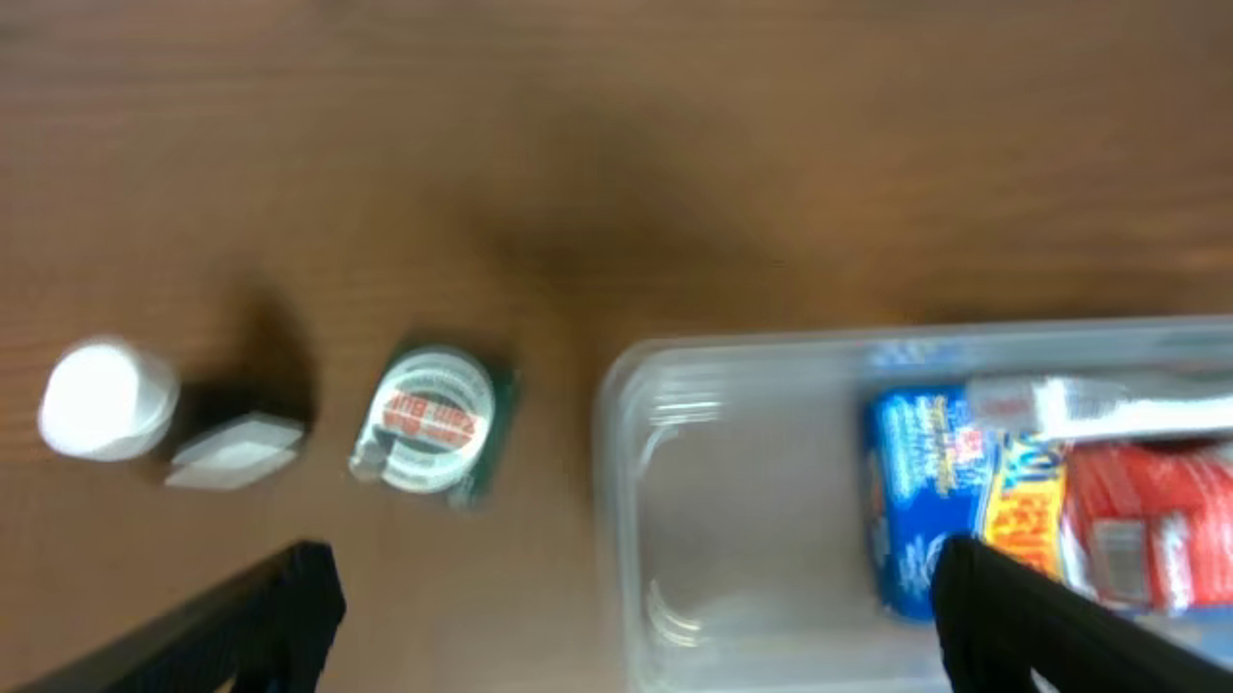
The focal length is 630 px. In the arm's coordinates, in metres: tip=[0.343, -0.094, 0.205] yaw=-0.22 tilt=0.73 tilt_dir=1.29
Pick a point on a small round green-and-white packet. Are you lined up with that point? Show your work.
Small round green-and-white packet: pixel (434, 418)
Where the gripper would land if lowered vertically: (596, 537)
Offset right in the image ≈ -0.075 m
Offset up in the image ≈ 0.052 m
Image right, in the arm's axes = (cos(yaw), sin(yaw)) = (cos(-0.22), sin(-0.22)) = (0.976, -0.218)
Image up, in the arm's axes = (-sin(yaw), cos(yaw)) = (0.218, 0.976)
Move = offset right · image right + offset up · image up = -0.075 · (0.976, -0.218) + 0.052 · (0.218, 0.976) = (-0.062, 0.067) m
Goal = tip + move = (0.343, -0.094) + (-0.062, 0.067) = (0.281, -0.027) m
Distance to move = √((-0.062)² + 0.067²) = 0.091 m
Lined up (within 0.02 m)? 0.091 ≥ 0.02, so no
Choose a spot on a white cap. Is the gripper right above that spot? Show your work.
White cap: pixel (106, 401)
Where the gripper would land if lowered vertically: (596, 537)
Offset right in the image ≈ -0.161 m
Offset up in the image ≈ 0.044 m
Image right, in the arm's axes = (cos(yaw), sin(yaw)) = (cos(-0.22), sin(-0.22)) = (0.976, -0.218)
Image up, in the arm's axes = (-sin(yaw), cos(yaw)) = (0.218, 0.976)
Move = offset right · image right + offset up · image up = -0.161 · (0.976, -0.218) + 0.044 · (0.218, 0.976) = (-0.148, 0.078) m
Goal = tip + move = (0.343, -0.094) + (-0.148, 0.078) = (0.195, -0.016) m
Distance to move = √((-0.148)² + 0.078²) = 0.167 m
Lined up (within 0.02 m)? 0.167 ≥ 0.02, so no
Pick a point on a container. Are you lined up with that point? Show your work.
Container: pixel (750, 503)
Where the gripper would land if lowered vertically: (596, 537)
Offset right in the image ≈ 0.075 m
Offset up in the image ≈ 0.017 m
Image right, in the arm's axes = (cos(yaw), sin(yaw)) = (cos(-0.22), sin(-0.22)) = (0.976, -0.218)
Image up, in the arm's axes = (-sin(yaw), cos(yaw)) = (0.218, 0.976)
Move = offset right · image right + offset up · image up = 0.075 · (0.976, -0.218) + 0.017 · (0.218, 0.976) = (0.077, 0.000) m
Goal = tip + move = (0.343, -0.094) + (0.077, 0.000) = (0.420, -0.094) m
Distance to move = √(0.077² + 0.000²) = 0.077 m
Lined up (within 0.02 m)? 0.077 ≥ 0.02, so no
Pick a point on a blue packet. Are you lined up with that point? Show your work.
Blue packet: pixel (921, 505)
Where the gripper would land if lowered vertically: (596, 537)
Offset right in the image ≈ 0.144 m
Offset up in the image ≈ 0.015 m
Image right, in the arm's axes = (cos(yaw), sin(yaw)) = (cos(-0.22), sin(-0.22)) = (0.976, -0.218)
Image up, in the arm's axes = (-sin(yaw), cos(yaw)) = (0.218, 0.976)
Move = offset right · image right + offset up · image up = 0.144 · (0.976, -0.218) + 0.015 · (0.218, 0.976) = (0.144, -0.017) m
Goal = tip + move = (0.343, -0.094) + (0.144, -0.017) = (0.487, -0.111) m
Distance to move = √(0.144² + (-0.017)²) = 0.145 m
Lined up (within 0.02 m)? 0.145 ≥ 0.02, so no
